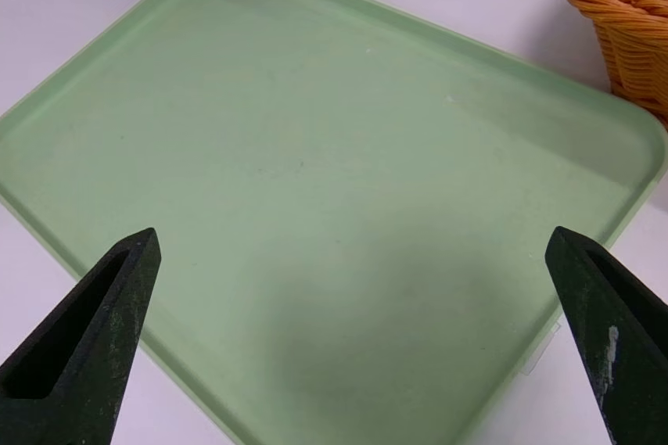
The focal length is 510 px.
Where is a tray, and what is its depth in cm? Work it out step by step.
Location: (353, 162)
Edge pixels: (158, 360), (476, 42)
Apparent span = sqrt((476 - 158)^2 + (360 - 42)^2) = 450 px
Physical span ≈ 27.2 cm
Depth = focal length * physical span / apparent span = 510 * 27.2 / 450 = 30.8 cm
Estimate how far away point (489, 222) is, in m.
0.269
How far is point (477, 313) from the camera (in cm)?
24.8
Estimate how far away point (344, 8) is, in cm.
36.7
